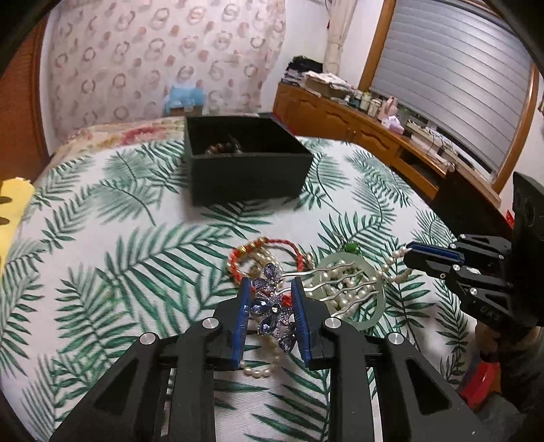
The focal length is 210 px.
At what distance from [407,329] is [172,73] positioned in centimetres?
217.6

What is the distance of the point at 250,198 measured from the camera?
0.723 feet

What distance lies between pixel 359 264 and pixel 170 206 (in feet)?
0.63

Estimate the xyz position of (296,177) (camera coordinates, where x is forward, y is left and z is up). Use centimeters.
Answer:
(22.3, -2.7, 5.8)

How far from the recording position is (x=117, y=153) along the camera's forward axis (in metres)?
0.24

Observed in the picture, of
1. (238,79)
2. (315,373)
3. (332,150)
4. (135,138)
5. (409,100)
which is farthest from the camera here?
(238,79)

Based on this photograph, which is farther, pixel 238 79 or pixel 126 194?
pixel 238 79

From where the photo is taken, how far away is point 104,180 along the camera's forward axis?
19.7cm

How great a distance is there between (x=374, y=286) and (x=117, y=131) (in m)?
1.36

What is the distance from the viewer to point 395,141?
106.2 centimetres

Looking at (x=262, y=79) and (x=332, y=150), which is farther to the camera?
(x=262, y=79)

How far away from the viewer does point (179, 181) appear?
223 mm

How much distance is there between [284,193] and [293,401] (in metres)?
0.20

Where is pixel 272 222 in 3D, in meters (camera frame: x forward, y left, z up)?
(0.208, -0.001, 0.008)

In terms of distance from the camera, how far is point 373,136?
119.0 centimetres

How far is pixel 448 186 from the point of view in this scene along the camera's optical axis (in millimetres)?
580

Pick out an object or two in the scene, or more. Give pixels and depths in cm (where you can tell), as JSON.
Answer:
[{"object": "wooden sideboard", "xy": [374, 135], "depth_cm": 118.5}, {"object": "black open box", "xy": [245, 163], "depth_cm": 18.3}, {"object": "red bead bracelet", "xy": [268, 245]}, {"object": "blue crystal hair comb", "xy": [272, 306], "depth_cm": 11.3}, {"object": "pale green jade bangle", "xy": [373, 320]}]

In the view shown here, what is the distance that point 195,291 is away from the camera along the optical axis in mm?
142
